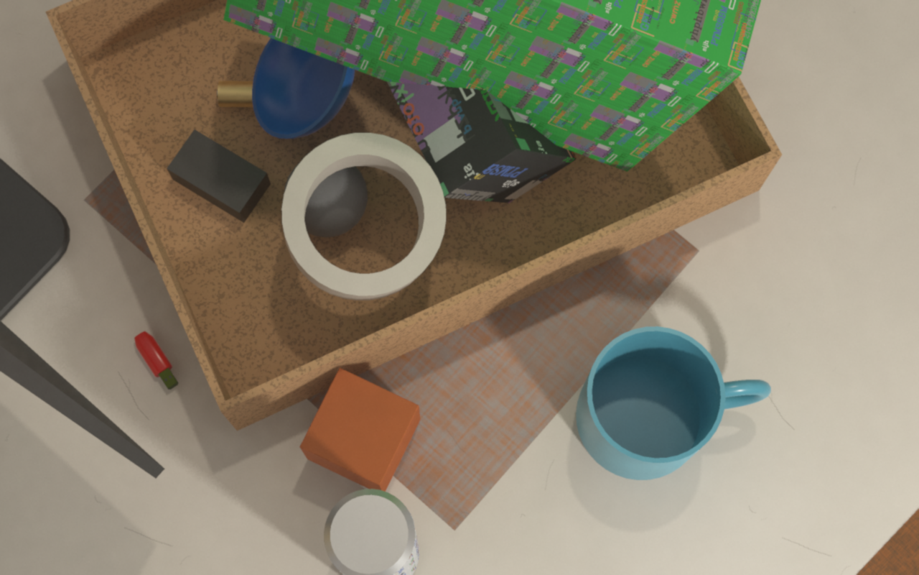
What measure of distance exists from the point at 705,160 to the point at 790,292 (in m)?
0.110

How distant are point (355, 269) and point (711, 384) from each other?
0.258m

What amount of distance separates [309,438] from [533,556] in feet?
0.558

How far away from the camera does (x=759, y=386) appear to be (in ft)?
3.128

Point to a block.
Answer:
(219, 175)

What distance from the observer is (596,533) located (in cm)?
99.9

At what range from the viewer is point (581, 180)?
1058 mm

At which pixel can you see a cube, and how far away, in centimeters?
(360, 431), 95.7 centimeters

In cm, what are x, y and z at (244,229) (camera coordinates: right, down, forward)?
(-15.0, -4.0, 104.7)

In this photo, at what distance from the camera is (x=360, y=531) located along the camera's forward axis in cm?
86.5

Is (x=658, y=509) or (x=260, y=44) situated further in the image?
(x=260, y=44)

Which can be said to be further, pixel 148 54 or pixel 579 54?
pixel 148 54

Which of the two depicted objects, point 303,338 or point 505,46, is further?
point 303,338

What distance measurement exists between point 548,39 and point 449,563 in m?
0.355

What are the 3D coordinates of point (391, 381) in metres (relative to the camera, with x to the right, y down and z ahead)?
(-0.046, 0.064, 1.023)

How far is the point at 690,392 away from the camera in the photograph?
1.019 m

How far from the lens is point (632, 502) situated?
3.295 feet

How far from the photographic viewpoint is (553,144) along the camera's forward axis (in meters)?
1.005

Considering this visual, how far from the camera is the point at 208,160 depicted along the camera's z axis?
103.4 centimetres
